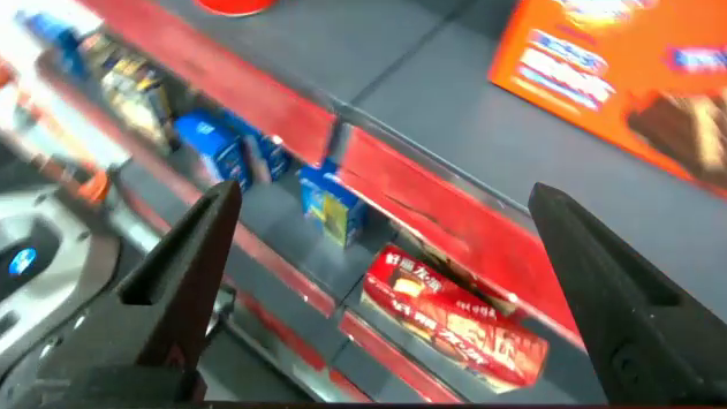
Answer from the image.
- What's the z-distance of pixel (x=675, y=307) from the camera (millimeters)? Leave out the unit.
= 76
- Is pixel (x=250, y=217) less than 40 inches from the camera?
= yes
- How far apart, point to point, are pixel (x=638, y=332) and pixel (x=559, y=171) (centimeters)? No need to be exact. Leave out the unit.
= 16
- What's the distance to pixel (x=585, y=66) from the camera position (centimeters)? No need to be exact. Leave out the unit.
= 21
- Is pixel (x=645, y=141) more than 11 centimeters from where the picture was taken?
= yes
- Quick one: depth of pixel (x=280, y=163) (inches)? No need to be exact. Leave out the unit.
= 26
